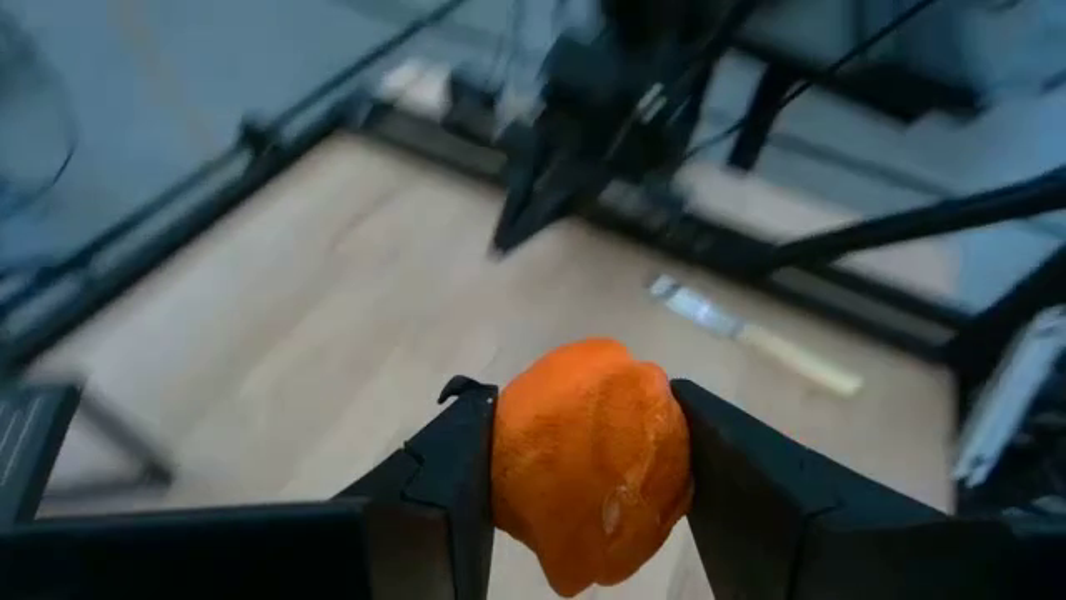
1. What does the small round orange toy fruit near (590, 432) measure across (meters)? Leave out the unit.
0.035
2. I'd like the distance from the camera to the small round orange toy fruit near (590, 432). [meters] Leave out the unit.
0.082
